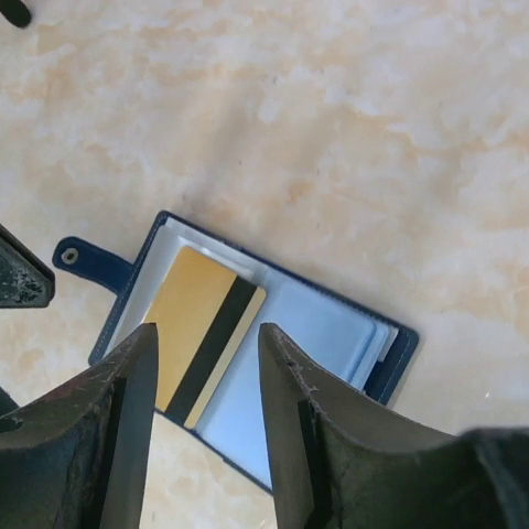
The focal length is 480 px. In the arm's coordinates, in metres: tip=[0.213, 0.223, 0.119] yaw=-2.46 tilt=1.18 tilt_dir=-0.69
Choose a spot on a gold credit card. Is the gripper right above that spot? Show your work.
Gold credit card: pixel (205, 303)
Where the gripper would land: (305, 357)
Error right in the image ~ -0.050 m
Error up in the image ~ 0.029 m
Image right, in the arm's axes = (cos(yaw), sin(yaw)) = (cos(-2.46), sin(-2.46)) = (-0.777, -0.630)
Image up, in the arm's axes = (-sin(yaw), cos(yaw)) = (0.630, -0.777)
Move = error right * image right + error up * image up = -0.050 * (-0.777, -0.630) + 0.029 * (0.630, -0.777) = (0.057, 0.009) m
Goal = tip + move = (0.213, 0.223) + (0.057, 0.009) = (0.270, 0.232) m
Distance to move = sqrt(0.057**2 + 0.009**2) = 0.058 m
Lined up (within 0.02 m)? 0.058 >= 0.02, so no
